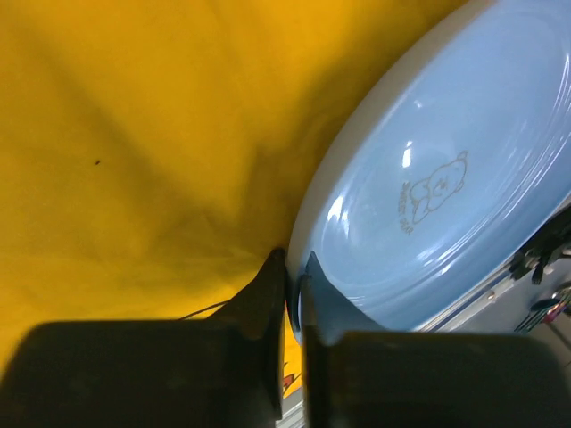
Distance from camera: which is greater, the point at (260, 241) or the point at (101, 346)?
the point at (260, 241)
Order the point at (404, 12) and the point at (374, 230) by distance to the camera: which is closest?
the point at (404, 12)
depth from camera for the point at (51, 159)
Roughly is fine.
roughly 8cm
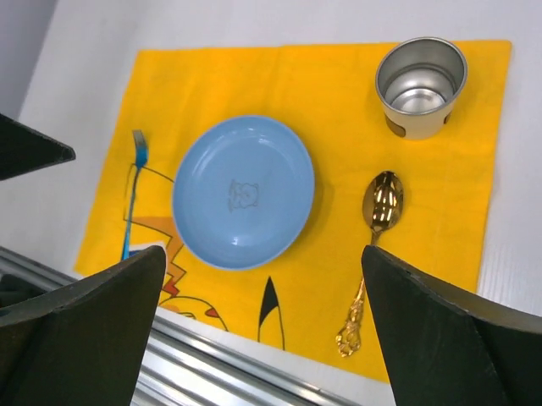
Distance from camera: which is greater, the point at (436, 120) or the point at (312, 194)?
the point at (312, 194)
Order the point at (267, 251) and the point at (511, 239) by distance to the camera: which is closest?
the point at (511, 239)
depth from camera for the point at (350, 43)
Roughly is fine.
roughly 43cm
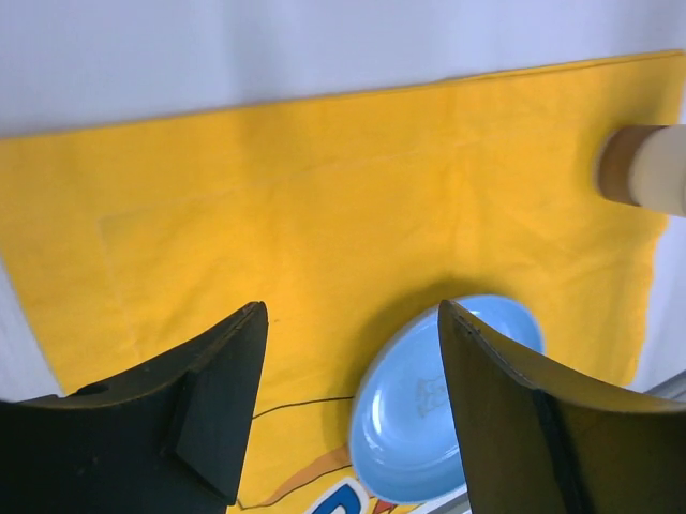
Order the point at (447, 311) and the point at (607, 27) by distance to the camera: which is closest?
the point at (447, 311)
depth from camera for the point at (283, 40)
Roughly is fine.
roughly 23cm
